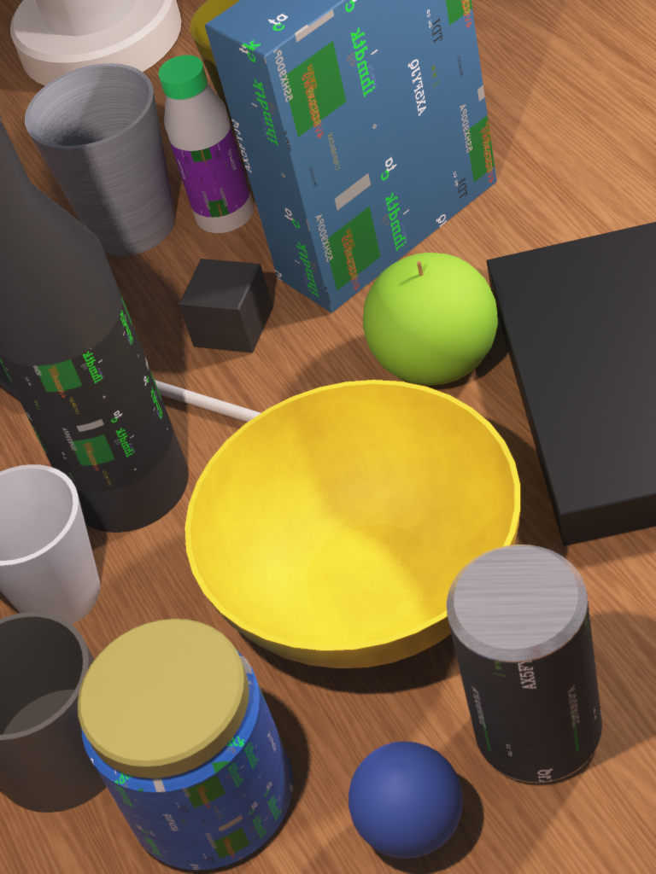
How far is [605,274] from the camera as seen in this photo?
40.23 inches

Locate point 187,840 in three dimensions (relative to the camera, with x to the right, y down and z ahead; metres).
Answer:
(-0.069, 0.199, 0.811)

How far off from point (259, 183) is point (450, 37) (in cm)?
15.0

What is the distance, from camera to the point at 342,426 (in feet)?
3.161

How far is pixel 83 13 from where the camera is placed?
127.4 cm

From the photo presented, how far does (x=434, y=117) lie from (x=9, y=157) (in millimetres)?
337

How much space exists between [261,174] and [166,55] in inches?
12.76

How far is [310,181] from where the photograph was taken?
3.311ft

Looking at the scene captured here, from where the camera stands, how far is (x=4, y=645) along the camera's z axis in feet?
2.901

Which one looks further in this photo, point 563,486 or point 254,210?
point 254,210

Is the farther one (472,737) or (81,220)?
(81,220)

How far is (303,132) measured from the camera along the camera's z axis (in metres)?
0.984

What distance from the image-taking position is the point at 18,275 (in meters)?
0.849

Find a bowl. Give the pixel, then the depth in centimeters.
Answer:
(350, 520), 96.5 centimeters

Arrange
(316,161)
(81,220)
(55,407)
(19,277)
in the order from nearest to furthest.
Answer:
1. (19,277)
2. (55,407)
3. (316,161)
4. (81,220)

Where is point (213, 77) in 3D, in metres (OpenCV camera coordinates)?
(-0.079, -0.249, 1.141)

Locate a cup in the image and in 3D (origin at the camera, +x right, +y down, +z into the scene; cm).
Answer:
(33,527), at (-17.3, 5.3, 96.7)

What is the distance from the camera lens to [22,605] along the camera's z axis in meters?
0.938

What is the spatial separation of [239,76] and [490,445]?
0.266 metres
